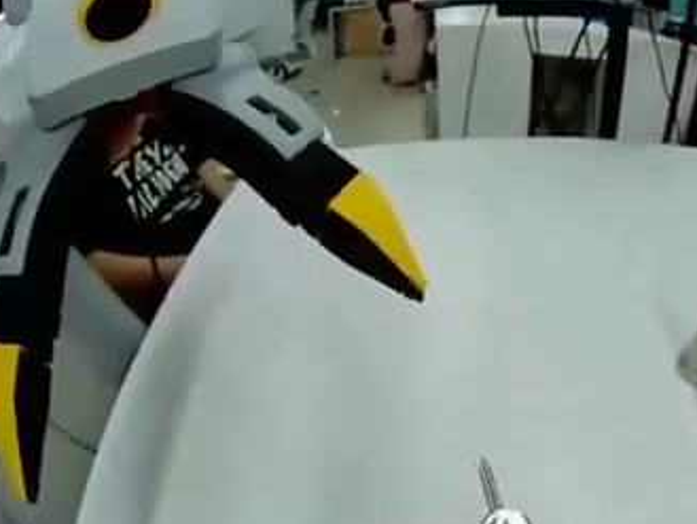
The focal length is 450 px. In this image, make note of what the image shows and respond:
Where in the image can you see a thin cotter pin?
[490, 484]

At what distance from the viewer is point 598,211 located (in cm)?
31.6

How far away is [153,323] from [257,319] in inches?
3.44

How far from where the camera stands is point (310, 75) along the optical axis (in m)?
4.942

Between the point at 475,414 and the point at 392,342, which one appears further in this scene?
the point at 392,342

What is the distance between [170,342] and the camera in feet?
0.917

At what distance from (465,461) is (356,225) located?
0.107 metres

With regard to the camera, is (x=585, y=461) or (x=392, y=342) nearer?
(x=585, y=461)

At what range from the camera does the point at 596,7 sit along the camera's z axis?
44.0 cm

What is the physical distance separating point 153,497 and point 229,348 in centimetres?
10.0

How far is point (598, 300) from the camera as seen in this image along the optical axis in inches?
9.28

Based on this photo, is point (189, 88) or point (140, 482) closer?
point (189, 88)

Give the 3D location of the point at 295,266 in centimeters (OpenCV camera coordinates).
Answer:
(-3.8, 0.2, 31.8)

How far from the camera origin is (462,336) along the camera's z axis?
23.3cm

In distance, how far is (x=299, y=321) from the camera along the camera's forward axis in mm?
269

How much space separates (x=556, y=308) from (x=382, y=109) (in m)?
3.259

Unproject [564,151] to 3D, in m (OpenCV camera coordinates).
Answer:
(0.213, -0.121, 0.418)

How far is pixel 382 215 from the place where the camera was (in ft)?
0.523
